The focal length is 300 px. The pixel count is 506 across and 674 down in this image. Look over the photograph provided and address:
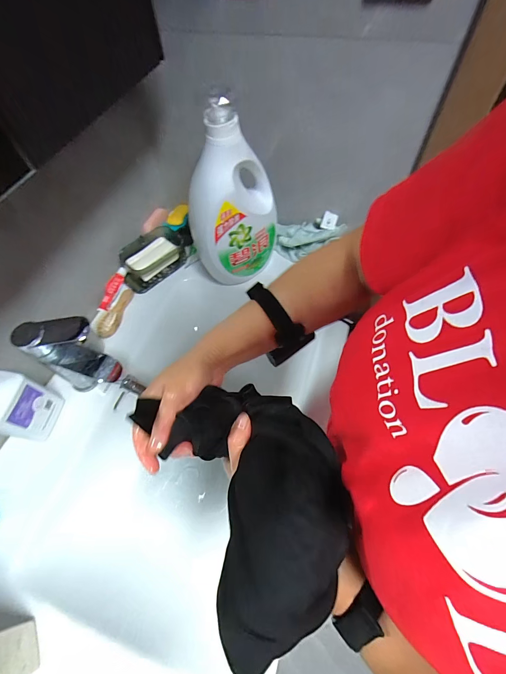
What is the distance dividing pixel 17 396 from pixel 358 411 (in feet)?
1.56

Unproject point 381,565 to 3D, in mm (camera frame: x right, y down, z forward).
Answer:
(86, 154, 202)

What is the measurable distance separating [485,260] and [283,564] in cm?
22.0

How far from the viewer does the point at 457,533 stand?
0.16 m

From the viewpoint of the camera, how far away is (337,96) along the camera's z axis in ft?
1.80

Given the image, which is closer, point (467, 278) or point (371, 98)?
point (467, 278)

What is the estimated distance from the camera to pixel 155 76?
46.5 centimetres

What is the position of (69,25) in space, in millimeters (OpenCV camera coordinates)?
(-261, -443, 428)

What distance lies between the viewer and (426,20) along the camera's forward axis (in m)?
0.39

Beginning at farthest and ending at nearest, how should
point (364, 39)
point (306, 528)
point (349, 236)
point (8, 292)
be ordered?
1. point (8, 292)
2. point (364, 39)
3. point (349, 236)
4. point (306, 528)

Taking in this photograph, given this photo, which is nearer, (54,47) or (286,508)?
(286,508)

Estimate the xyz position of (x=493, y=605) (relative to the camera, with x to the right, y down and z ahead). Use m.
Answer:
(0.112, 0.125, 0.141)

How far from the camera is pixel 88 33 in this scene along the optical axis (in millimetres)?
422

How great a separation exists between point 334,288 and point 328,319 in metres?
0.04

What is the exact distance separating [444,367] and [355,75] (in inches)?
21.60

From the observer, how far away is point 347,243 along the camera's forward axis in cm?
33.5

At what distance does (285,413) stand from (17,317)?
1.558 feet

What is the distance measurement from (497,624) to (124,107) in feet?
2.46

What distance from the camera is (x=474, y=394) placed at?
171mm

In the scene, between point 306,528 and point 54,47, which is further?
point 54,47

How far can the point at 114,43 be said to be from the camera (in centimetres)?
42.5

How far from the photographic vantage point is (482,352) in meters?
0.17

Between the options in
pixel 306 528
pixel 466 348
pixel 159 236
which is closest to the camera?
pixel 466 348
